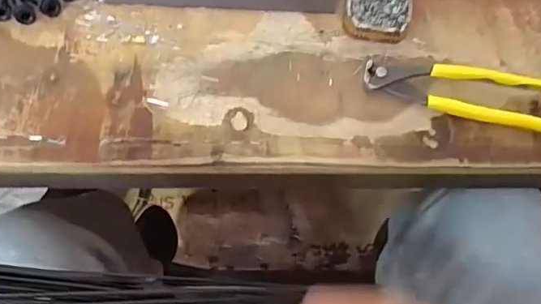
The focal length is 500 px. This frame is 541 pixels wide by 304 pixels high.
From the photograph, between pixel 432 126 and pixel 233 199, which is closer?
pixel 432 126

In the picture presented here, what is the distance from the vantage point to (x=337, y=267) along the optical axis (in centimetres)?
108.4

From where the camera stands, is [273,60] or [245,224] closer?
[273,60]

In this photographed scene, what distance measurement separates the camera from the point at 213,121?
0.43 metres

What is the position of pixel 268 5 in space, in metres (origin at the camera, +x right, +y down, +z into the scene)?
(-0.001, -0.143, 0.487)

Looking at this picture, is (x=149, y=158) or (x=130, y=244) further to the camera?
(x=130, y=244)

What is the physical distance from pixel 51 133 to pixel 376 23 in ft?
0.99

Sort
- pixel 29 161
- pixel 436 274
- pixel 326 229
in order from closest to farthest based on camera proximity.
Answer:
pixel 29 161 < pixel 436 274 < pixel 326 229

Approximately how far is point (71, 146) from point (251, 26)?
19.4 cm

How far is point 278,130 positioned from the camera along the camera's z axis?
1.394 ft

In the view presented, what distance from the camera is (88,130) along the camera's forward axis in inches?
16.52

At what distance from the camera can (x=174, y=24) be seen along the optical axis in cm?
46.9

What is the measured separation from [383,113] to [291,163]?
94 mm

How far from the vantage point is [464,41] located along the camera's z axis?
471mm

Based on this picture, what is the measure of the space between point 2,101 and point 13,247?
0.12m

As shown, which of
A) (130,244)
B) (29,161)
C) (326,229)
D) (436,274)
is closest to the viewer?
(29,161)

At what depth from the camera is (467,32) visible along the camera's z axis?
1.564 feet

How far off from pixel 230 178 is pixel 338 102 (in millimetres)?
730

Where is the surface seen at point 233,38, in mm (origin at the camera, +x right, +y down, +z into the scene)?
(-34, -105, 465)

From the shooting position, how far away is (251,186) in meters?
1.16

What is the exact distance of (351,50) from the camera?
460 millimetres

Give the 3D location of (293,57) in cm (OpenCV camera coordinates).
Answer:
(2.1, -8.7, 45.9)

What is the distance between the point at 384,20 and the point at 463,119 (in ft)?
0.39
